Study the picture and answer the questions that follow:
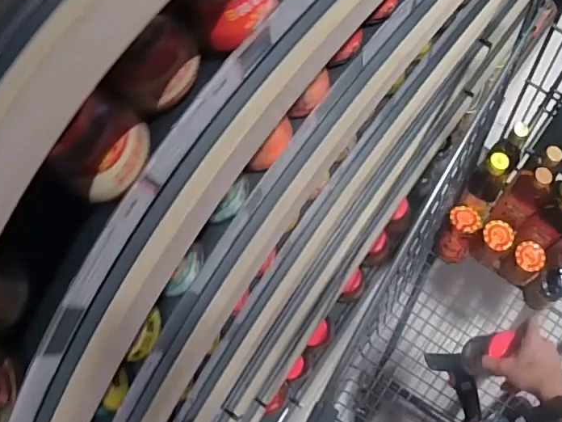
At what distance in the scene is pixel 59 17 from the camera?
0.173 meters

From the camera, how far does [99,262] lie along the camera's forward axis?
319 millimetres

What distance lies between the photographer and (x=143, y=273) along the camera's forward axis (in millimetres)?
332

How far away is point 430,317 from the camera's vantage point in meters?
0.921

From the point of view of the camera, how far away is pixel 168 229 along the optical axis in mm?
335

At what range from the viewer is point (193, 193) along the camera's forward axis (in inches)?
13.24

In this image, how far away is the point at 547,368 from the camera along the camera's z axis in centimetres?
54.1
